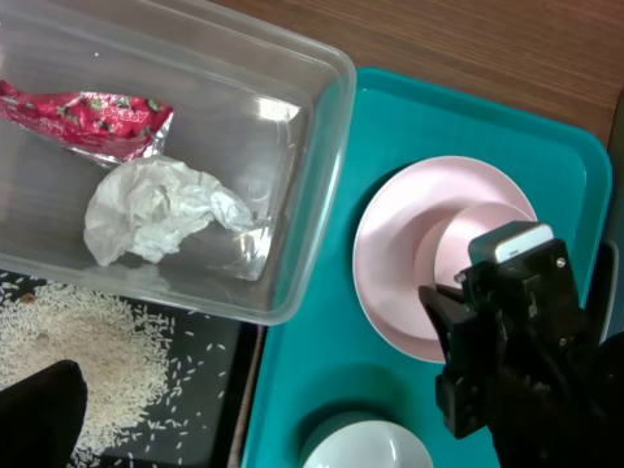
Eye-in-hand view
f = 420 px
(1) To center the black tray at x=207, y=403 on the gripper's axis, what sideways and vertical motion is required in inches? Tell me briefly.
Solution: Translate 2.8 inches left and 8.7 inches down.
(2) Determine the lateral and vertical displacement of the end effector required to align it with the red snack wrapper at x=109, y=125 in the gripper's frame. [inches] Tell me briefly.
Solution: 5.5 inches left and 0.2 inches up.
(3) Compute the distance along the gripper's forward axis from the finger tips to the black tray at x=207, y=403. [inches] Tell me briefly.
Solution: I'd say 7.6 inches.
(4) how far forward along the gripper's axis is the red snack wrapper at x=109, y=125 relative to the finger tips
[inches] Tell me briefly.
Solution: Around 10.2 inches forward.
